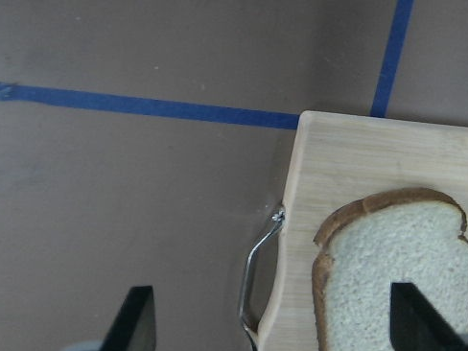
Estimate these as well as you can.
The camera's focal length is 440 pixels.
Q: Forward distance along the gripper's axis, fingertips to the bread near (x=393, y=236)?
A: 11.4 centimetres
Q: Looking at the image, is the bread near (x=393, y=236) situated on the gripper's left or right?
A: right
